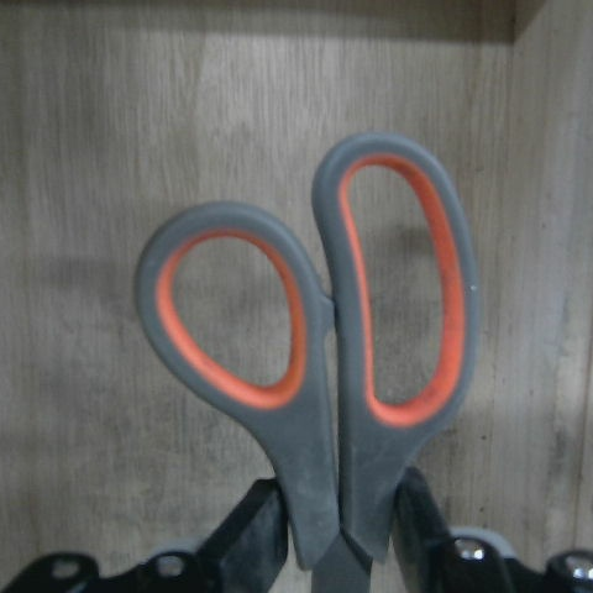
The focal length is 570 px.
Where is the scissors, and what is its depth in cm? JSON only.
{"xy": [340, 530], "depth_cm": 13.6}
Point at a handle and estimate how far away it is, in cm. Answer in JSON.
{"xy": [381, 435], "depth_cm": 13.4}
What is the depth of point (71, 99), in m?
0.17
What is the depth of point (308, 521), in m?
0.13
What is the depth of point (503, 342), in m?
0.20
